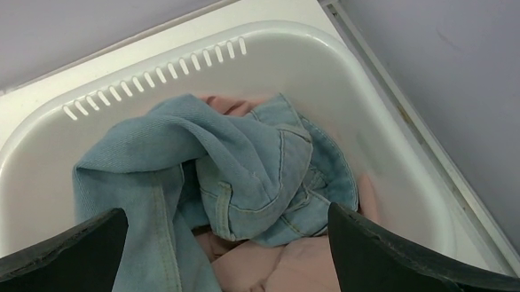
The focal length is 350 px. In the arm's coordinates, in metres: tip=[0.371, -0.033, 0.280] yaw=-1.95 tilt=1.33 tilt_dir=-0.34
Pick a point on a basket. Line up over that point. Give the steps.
Basket: pixel (32, 140)
Where the gripper would land: (266, 279)
Error right in the picture ≈ -0.204 m
Error up in the picture ≈ 0.117 m
Picture right, in the arm's axes = (cos(yaw), sin(yaw)) = (cos(-1.95), sin(-1.95)) = (-0.370, -0.929)
Picture up, in the arm's axes = (-sin(yaw), cos(yaw)) = (0.929, -0.370)
Move = error right × picture right + error up × picture up = -0.204 × (-0.370, -0.929) + 0.117 × (0.929, -0.370) = (0.184, 0.146) m
Target = tip + move = (0.371, -0.033) + (0.184, 0.146) = (0.555, 0.113) m
Distance to move = √(0.184² + 0.146²) = 0.235 m
Lined up to begin with (within 0.02 m)? 0.235 ≥ 0.02, so no
